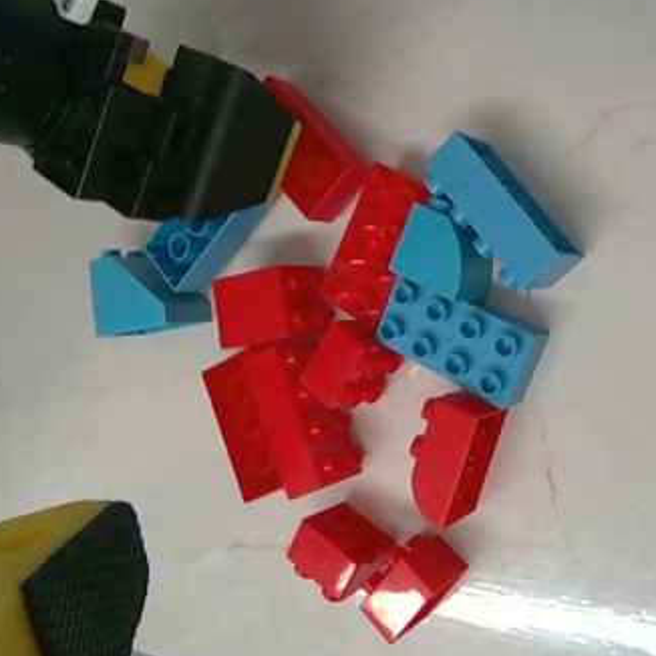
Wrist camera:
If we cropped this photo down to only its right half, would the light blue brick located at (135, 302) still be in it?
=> No
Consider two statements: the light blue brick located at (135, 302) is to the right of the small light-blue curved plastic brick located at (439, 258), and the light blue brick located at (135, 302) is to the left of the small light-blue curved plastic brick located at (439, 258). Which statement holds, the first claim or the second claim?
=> The second claim
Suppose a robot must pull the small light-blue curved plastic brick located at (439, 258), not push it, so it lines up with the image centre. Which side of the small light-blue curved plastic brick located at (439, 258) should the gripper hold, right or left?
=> Left
